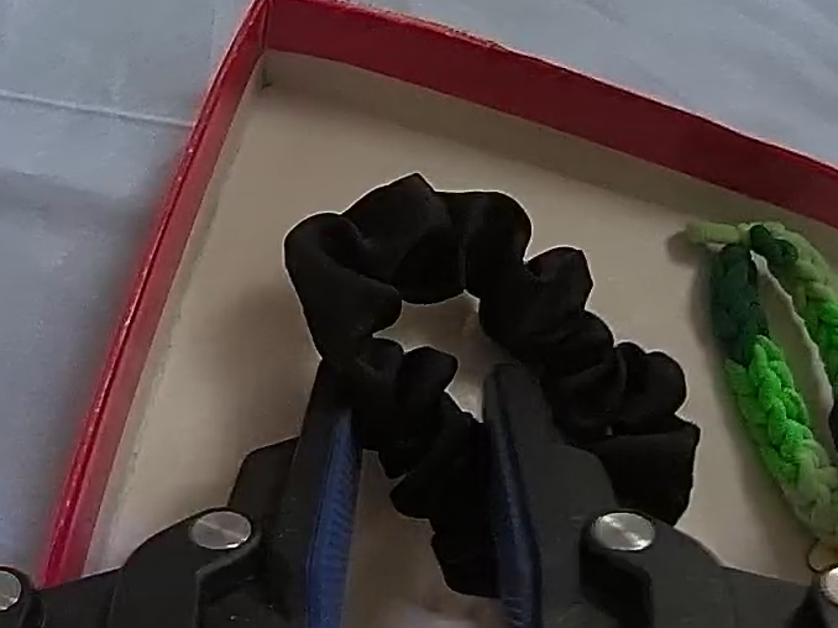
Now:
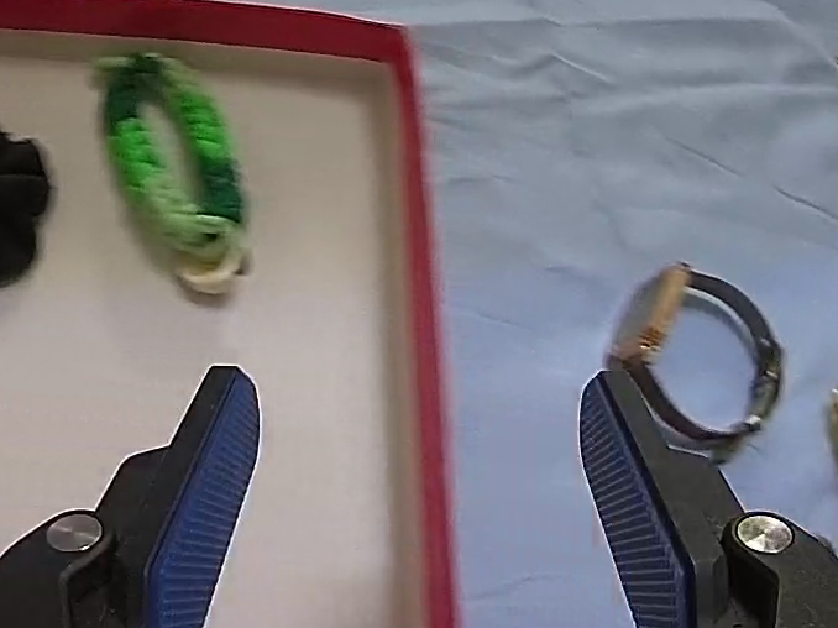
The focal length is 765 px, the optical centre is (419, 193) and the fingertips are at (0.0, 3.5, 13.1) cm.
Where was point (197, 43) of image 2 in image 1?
[810, 222]
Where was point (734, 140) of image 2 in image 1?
out of view
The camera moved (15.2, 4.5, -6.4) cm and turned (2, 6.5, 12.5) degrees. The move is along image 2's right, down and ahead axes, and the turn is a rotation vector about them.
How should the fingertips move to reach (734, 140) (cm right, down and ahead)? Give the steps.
Same point in image 1: out of view, so can't triangulate
Estimated depth ≈ 29.9 cm
Right of the camera ≈ 13.1 cm
Down from the camera ≈ -2.2 cm
From the fingertips = (right, down, depth) − fingertips = (13.1, -2.2, 29.9) − (0.0, 3.5, 13.1) = (13.1, -5.7, 16.8) cm
Between the fingers? no
